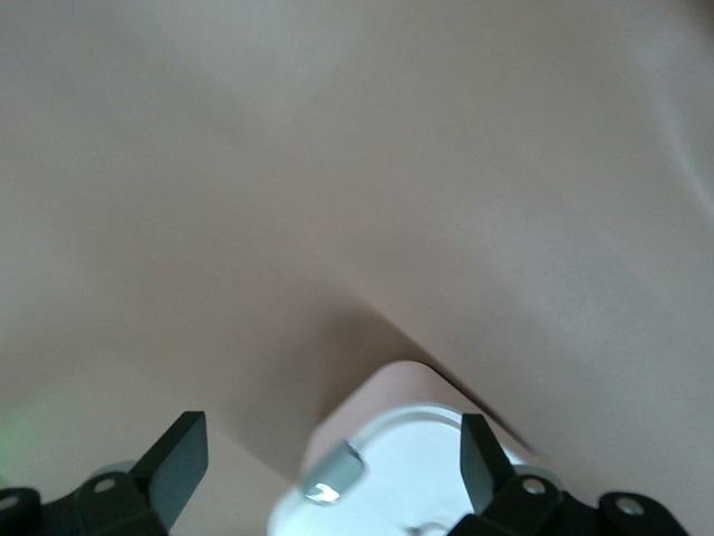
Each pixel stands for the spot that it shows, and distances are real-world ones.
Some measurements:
distance from the spot at pixel <152, 202> to the spot at pixel <406, 503> is roughly 16 in
Of the spot at pixel <406, 503> and the spot at pixel <550, 457>, nearest the camera position is the spot at pixel <406, 503>.
Measured from the camera, the closer of the spot at pixel <312, 31> and the spot at pixel <222, 451> is the spot at pixel <312, 31>.
The real-world distance between the spot at pixel <550, 457> and the spot at pixel <222, 451> is approximately 17 in.
The spot at pixel <93, 173> lies at roughly 18 in from the camera.
